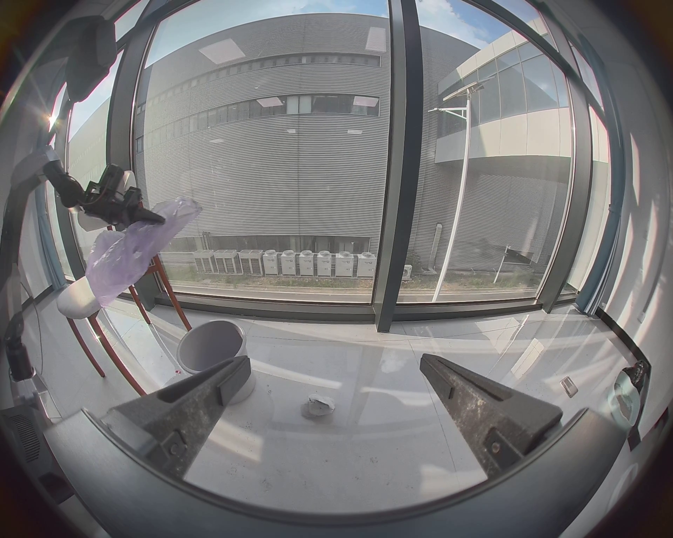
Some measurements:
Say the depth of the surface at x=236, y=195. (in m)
0.732 m

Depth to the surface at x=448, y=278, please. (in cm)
90.5 cm

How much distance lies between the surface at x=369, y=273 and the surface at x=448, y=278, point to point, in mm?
455 mm

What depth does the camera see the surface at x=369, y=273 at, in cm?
90.2 cm

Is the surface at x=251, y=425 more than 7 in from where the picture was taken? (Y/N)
Y

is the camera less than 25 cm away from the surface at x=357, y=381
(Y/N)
N

